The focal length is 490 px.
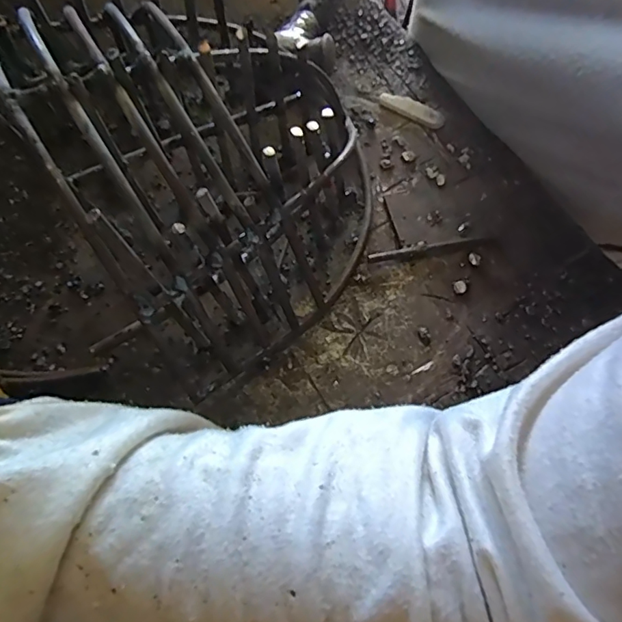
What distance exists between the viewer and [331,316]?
293mm

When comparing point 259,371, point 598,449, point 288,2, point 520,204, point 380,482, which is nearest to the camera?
point 598,449

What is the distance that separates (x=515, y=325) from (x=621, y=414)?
17.0 centimetres

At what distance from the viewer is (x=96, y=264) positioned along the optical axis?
305 millimetres

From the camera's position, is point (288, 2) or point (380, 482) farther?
point (288, 2)

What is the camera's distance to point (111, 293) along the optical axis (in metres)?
0.297

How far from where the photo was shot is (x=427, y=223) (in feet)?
1.034

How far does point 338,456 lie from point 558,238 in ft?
0.748

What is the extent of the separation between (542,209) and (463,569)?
0.253 meters

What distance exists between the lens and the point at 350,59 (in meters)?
0.367

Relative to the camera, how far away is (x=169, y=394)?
10.84 inches

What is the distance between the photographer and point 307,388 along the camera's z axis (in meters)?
0.276

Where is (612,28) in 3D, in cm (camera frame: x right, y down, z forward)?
(11.0, -10.3, 17.9)

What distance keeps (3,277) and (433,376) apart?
0.865 ft

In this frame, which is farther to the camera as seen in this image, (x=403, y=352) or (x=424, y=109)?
(x=424, y=109)

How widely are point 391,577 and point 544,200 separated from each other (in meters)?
0.272

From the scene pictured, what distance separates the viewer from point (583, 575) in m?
0.123

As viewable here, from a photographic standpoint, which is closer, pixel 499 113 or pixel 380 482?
pixel 380 482

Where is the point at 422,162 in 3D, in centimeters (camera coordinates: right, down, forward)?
(7.5, -10.1, 33.3)

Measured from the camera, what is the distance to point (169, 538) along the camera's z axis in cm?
14.2

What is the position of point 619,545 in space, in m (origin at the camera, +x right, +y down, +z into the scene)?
(0.074, 0.056, 0.118)

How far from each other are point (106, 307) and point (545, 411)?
243 millimetres

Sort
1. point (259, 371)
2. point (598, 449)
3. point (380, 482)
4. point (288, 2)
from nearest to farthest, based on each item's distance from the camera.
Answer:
point (598, 449)
point (380, 482)
point (259, 371)
point (288, 2)
